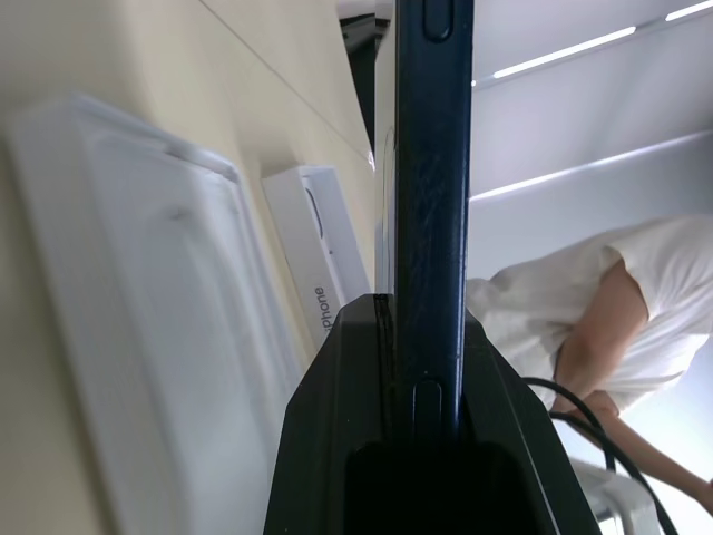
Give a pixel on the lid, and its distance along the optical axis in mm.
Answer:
[319, 269], 282 mm

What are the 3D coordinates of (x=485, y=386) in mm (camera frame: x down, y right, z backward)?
(18, 19, -67)

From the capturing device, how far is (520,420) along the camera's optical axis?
62 mm

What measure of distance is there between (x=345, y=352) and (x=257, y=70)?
293 millimetres

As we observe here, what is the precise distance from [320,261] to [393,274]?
0.222m

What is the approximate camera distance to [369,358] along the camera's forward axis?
0.070 meters

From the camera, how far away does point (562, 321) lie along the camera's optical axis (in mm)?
901

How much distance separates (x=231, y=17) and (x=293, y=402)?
294 millimetres

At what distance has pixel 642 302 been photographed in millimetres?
822

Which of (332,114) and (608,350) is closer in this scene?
(332,114)

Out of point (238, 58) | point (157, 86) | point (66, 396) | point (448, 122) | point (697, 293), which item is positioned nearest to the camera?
point (448, 122)

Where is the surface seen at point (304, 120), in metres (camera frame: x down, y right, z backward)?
(-0.134, -0.047, -0.393)

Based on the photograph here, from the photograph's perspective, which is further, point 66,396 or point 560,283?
point 560,283

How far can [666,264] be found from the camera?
83.1cm

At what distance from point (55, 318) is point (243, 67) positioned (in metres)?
0.235

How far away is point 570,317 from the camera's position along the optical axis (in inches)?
35.22

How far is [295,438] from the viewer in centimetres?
6.1

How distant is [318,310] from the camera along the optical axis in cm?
28.5
